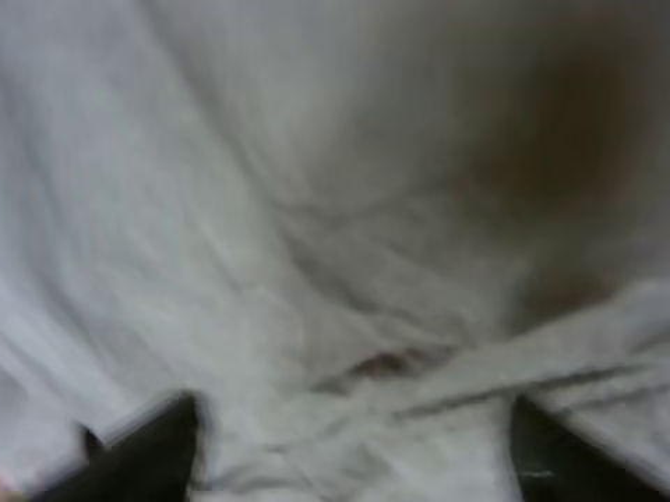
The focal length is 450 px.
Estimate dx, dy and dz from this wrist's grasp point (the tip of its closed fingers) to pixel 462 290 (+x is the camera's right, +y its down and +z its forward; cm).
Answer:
(3.2, -2.3, 3.1)

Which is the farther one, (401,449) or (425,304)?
(401,449)

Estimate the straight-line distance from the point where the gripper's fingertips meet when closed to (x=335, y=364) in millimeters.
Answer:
58

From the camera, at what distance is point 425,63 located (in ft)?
0.337

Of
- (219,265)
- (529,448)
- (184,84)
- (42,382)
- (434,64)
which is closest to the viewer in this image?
(529,448)

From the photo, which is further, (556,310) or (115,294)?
(115,294)

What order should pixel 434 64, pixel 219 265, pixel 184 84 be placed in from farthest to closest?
pixel 219 265 > pixel 184 84 > pixel 434 64

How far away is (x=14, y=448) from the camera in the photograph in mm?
247

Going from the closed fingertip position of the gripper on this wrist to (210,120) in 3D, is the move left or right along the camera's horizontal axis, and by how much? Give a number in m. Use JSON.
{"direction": "left", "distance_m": 0.038}

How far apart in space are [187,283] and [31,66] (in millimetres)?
79

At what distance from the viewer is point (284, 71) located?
11.3 cm

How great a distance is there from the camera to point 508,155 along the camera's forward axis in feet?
0.348

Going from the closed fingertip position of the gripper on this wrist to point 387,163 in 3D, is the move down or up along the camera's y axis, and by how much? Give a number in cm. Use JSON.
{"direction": "up", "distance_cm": 5.7}

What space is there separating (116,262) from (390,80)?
0.114 m

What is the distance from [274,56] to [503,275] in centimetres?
8.2

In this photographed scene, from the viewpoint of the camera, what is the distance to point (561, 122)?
0.099 meters

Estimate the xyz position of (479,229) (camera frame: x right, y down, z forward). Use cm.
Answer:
(3.8, -0.6, 11.6)

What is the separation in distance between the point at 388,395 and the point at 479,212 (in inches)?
2.83

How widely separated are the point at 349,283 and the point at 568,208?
0.063 m

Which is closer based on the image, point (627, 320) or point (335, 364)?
point (627, 320)

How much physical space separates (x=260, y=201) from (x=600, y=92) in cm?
9.0

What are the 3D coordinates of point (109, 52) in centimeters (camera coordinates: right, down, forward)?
(-6.1, -5.4, 12.5)

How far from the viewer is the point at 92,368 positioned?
0.194 m

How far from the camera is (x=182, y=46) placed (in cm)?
11.8

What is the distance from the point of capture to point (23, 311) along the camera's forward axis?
0.190 meters

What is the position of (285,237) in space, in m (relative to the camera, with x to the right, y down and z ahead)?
(-0.014, -0.004, 0.136)

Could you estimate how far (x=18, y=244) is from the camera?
0.564ft
